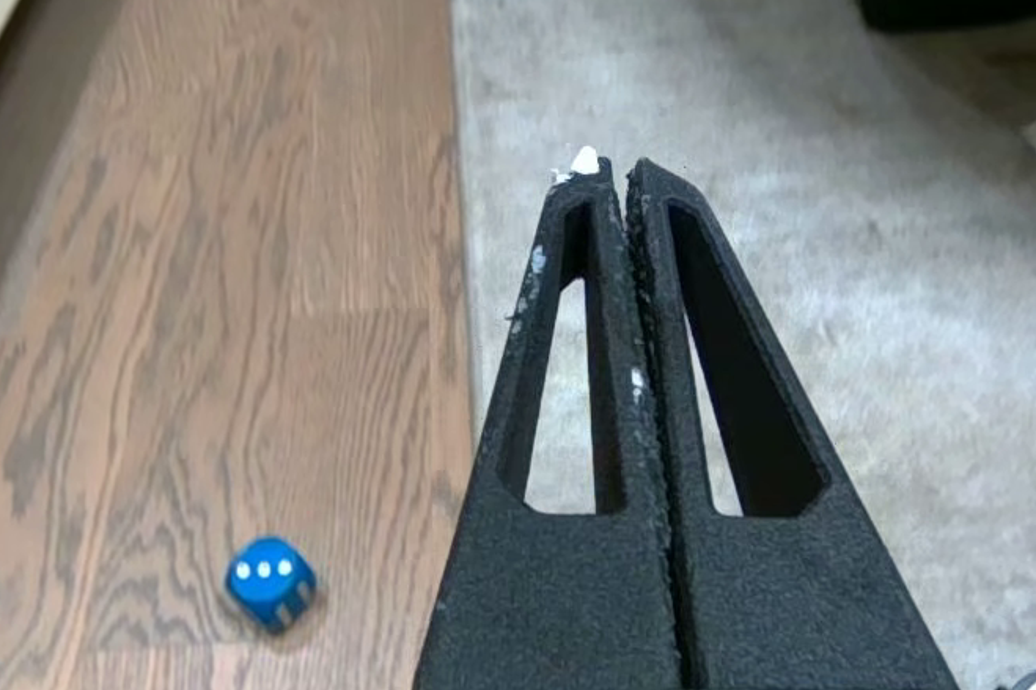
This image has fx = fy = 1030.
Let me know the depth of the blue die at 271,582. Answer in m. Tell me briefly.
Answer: The camera is separated from the blue die at 271,582 by 0.711 metres.
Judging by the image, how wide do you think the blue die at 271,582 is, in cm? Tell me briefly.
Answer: To grasp the blue die at 271,582, the gripper must open about 6.2 centimetres.
